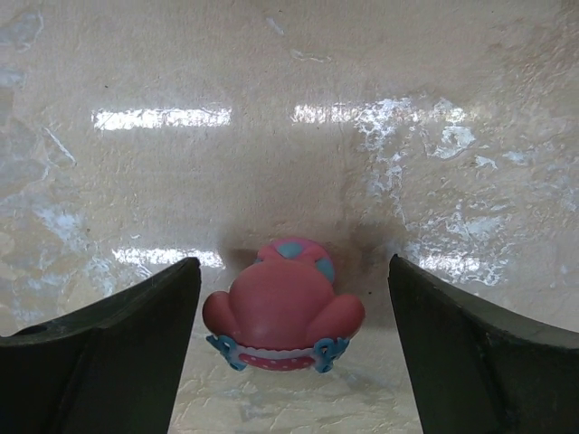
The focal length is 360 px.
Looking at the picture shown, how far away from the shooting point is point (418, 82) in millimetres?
144

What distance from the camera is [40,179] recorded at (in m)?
0.172

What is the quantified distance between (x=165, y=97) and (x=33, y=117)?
0.066m

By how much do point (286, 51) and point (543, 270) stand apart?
0.145 m

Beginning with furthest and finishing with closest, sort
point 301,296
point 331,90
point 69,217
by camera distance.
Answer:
point 69,217 > point 331,90 > point 301,296

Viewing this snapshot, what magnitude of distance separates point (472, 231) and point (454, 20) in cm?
8.6

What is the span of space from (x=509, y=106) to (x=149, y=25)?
15.5 cm

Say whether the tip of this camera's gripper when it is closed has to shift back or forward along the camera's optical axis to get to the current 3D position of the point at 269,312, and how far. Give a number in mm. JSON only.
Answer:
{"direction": "back", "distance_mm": 25}

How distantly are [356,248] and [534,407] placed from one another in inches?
4.05

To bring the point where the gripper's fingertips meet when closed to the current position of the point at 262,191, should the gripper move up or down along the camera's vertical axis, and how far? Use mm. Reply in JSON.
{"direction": "up", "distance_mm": 32}

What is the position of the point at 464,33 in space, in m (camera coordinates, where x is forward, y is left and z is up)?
(0.139, -0.066, 0.075)

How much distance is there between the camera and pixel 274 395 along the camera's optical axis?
181mm

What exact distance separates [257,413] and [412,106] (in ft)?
0.548

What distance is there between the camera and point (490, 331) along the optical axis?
0.243ft

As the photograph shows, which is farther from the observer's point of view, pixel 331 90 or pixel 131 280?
pixel 131 280

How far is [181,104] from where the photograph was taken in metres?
0.157

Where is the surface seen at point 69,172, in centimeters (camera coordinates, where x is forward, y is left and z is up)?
(16.9, 10.9, 2.4)

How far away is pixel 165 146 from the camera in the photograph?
16.2 cm

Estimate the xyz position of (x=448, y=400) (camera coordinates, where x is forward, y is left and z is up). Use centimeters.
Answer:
(9.3, -4.0, -4.7)

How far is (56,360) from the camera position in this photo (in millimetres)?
62

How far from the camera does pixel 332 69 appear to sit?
14.7 cm

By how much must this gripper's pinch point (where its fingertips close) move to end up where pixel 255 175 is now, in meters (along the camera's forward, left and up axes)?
(0.010, 0.017, 0.039)

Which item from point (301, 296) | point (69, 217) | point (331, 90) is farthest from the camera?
point (69, 217)

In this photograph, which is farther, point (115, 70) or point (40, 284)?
point (40, 284)

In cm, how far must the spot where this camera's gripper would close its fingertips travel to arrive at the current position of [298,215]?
2.4

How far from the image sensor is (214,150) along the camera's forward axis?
0.523 feet

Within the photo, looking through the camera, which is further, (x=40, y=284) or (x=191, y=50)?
(x=40, y=284)
